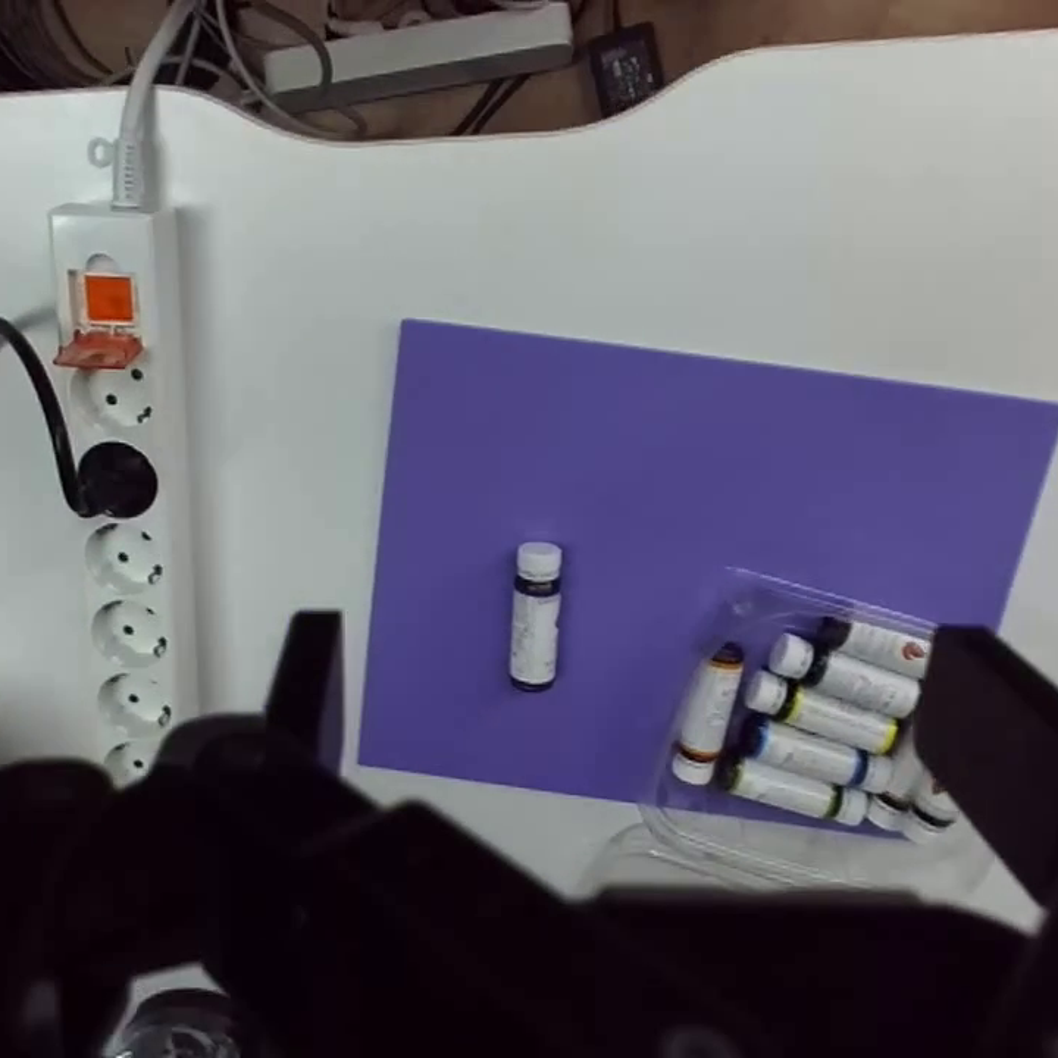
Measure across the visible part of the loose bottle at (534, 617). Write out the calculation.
Actual span ~ 8.0 cm
Edge pixels: (531, 690), (539, 543)
Span in the image = sqrt((539 - 531)**2 + (690 - 543)**2) = 147 px
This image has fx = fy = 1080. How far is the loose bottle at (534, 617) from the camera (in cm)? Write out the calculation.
Distance from the camera = focal length * actual span / span in the image = 1080 * 8.0 / 147 = 58.8 cm
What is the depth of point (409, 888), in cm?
8.7
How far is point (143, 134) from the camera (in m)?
0.500
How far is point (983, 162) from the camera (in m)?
0.487
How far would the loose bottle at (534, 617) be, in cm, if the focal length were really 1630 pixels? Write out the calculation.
Distance from the camera = focal length * actual span / span in the image = 1630 * 8.0 / 147 = 88.7 cm
